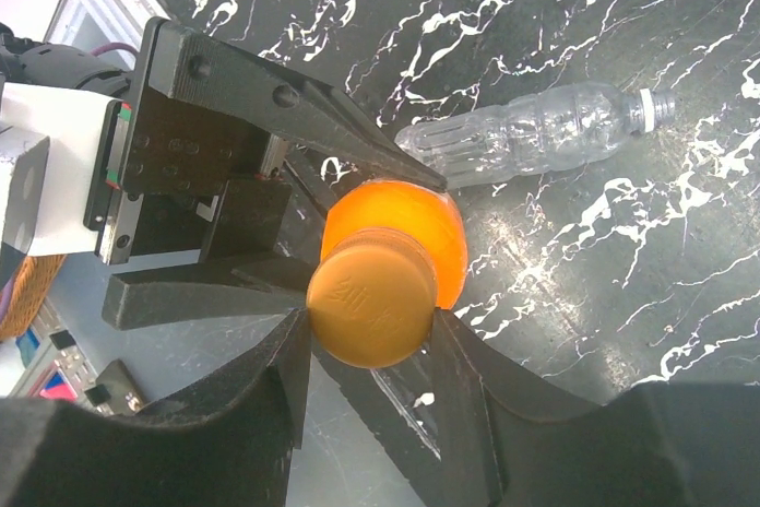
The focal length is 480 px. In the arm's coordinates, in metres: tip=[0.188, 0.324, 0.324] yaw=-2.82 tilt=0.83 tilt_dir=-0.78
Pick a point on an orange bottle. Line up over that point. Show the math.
Orange bottle: at (392, 271)
Spot straight below the gripper: (372, 317)
Offset right in the picture ~ 0.009 m
Offset up in the picture ~ 0.016 m
Picture right, in the arm's axes = (cos(yaw), sin(yaw)) = (cos(-2.82), sin(-2.82)) = (-0.949, -0.316)
Picture up, in the arm's axes = (-sin(yaw), cos(yaw)) = (0.316, -0.949)
Move = offset right * picture right + offset up * picture up = 0.009 * (-0.949, -0.316) + 0.016 * (0.316, -0.949) = (-0.003, -0.018) m
New position = tip + move = (0.188, 0.324) + (-0.003, -0.018) = (0.185, 0.306) m
Distance to move = sqrt((-0.003)**2 + (-0.018)**2) = 0.018 m
Lined up before the move (within 0.02 m)? 0.018 < 0.02, so yes
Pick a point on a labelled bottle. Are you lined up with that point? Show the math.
Labelled bottle: at (559, 129)
Spot straight below the gripper: (372, 317)
Offset right in the picture ~ 0.029 m
Offset up in the picture ~ 0.080 m
Picture right, in the arm's axes = (cos(yaw), sin(yaw)) = (cos(-2.82), sin(-2.82)) = (-0.949, -0.316)
Picture up, in the arm's axes = (-sin(yaw), cos(yaw)) = (0.316, -0.949)
Move = offset right * picture right + offset up * picture up = 0.029 * (-0.949, -0.316) + 0.080 * (0.316, -0.949) = (-0.002, -0.085) m
New position = tip + move = (0.188, 0.324) + (-0.002, -0.085) = (0.186, 0.239) m
Distance to move = sqrt((-0.002)**2 + (-0.085)**2) = 0.085 m
Lined up (within 0.02 m)? 0.085 >= 0.02, so no
